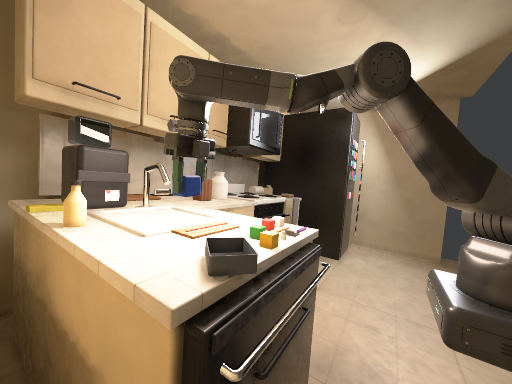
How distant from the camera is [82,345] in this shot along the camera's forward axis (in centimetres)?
63.8

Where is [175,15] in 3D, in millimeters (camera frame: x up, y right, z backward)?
(1745, -796, -2018)

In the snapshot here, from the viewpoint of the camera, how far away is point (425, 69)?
8.559ft

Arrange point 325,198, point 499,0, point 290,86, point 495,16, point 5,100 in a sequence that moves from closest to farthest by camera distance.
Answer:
point 290,86 → point 5,100 → point 499,0 → point 495,16 → point 325,198

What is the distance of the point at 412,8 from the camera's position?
1754 mm

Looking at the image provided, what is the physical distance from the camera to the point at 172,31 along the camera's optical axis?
176.5 cm

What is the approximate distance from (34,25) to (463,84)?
4.556 meters

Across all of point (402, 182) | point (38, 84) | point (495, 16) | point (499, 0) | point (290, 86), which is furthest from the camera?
point (402, 182)

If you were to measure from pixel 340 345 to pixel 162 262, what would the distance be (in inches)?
61.15

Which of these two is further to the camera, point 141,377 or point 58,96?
point 58,96

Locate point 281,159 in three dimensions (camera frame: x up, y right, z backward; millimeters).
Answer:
(578, 453, -3628)

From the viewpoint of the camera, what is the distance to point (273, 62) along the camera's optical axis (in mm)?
2694

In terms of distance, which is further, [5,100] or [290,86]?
[5,100]

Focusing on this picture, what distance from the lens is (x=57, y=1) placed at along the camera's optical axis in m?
1.167

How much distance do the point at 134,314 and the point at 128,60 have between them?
1.743 meters

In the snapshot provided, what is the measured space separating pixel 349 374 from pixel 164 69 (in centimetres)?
257.3

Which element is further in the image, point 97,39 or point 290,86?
point 97,39

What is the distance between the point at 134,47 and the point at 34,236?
4.612 ft

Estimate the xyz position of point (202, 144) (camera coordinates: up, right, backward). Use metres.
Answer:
(0.104, -0.117, -0.447)

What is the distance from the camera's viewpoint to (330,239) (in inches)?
124.91

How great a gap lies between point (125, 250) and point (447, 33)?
10.390ft

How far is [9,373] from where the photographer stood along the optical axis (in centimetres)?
110.1

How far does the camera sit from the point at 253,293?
0.509 metres
